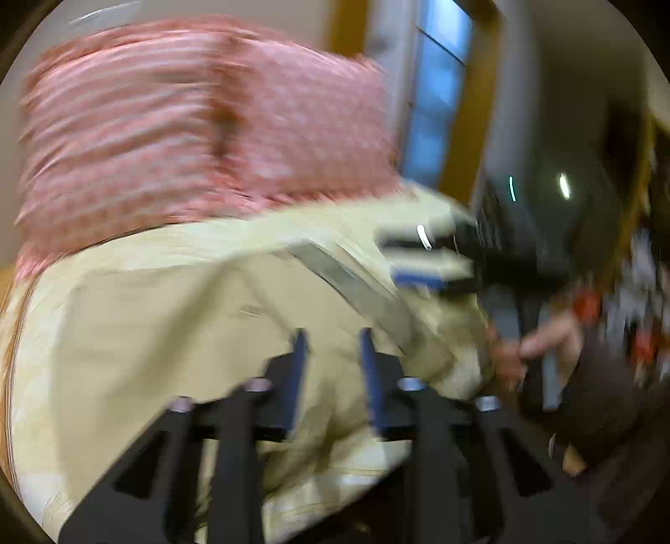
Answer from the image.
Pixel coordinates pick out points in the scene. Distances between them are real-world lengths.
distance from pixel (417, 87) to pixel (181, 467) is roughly 178.7 centimeters
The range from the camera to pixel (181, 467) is 4.3 centimeters.
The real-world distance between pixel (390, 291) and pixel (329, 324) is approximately 9.3 centimeters.
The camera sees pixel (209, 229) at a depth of 38.1 centimeters.
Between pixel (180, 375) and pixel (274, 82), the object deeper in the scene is pixel (274, 82).
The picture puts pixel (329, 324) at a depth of 24.6 centimeters.
